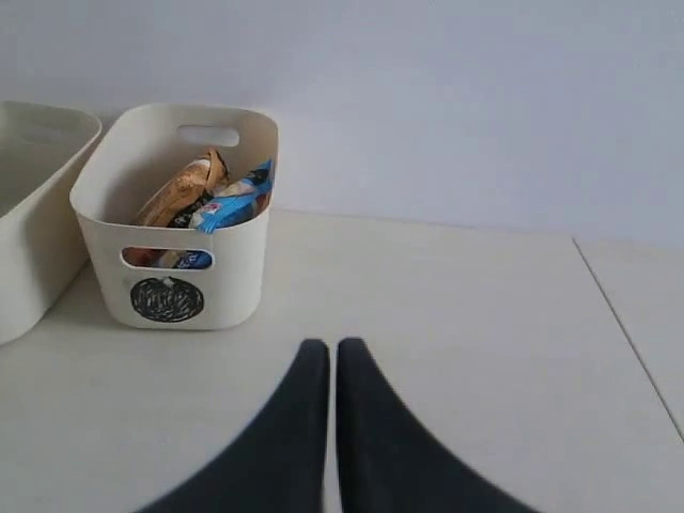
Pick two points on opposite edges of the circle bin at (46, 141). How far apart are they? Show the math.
Actual size ≈ 22.0 cm
Edge pixels: (50, 106), (50, 305)
Size in pixels = 305 - 106 = 199 px
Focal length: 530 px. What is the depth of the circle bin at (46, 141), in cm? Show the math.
Depth = focal length × actual size / size in pixels = 530 × 22.0 / 199 = 58.6 cm
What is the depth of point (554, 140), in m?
0.638
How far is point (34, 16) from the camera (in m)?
0.572
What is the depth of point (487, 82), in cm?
59.5
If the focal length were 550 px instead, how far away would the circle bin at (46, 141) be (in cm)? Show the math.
Depth = focal length × actual size / size in pixels = 550 × 22.0 / 199 = 60.8 cm
